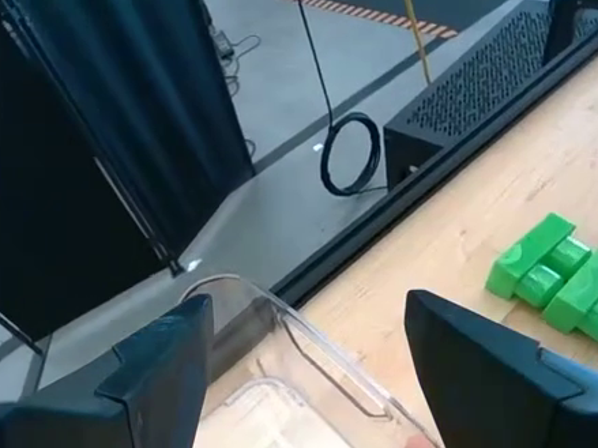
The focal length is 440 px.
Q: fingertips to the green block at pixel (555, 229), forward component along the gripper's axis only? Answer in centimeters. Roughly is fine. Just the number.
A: 20
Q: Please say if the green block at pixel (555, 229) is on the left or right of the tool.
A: right
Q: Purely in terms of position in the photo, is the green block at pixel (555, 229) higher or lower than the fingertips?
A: higher
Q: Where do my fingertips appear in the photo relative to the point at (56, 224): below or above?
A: below
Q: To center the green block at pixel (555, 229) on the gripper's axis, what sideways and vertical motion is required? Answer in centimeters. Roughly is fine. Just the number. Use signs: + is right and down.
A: (19, 4)
